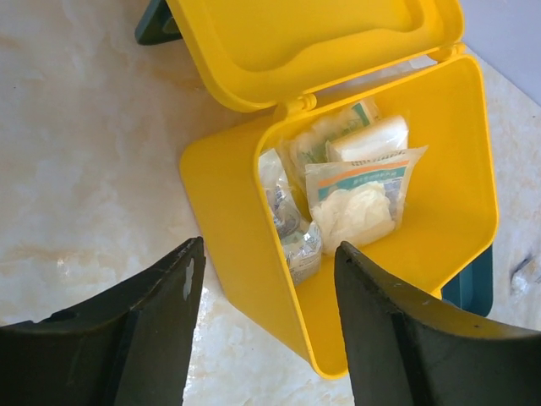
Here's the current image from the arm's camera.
Question: Find the distance between the point at (155,322) and the camera. [centimetres] Digits only.
Answer: 8.7

Question: Please identify which of the point at (342,346) and the point at (486,331) is nearest the camera.
Answer: point at (486,331)

Question: Depth estimate for the point at (20,155), please. [centimetres] Digits only.
Answer: 22.4

Question: How far back from the lens is the point at (315,259) (centimetres)? Digits only.
Answer: 29.9

Question: what is distance of the point at (282,334) to the camera
[centimetres] Digits only.
Answer: 23.1

Question: What is the distance between the camera and the point at (308,271) (centimetres)? Digits only.
Answer: 30.8

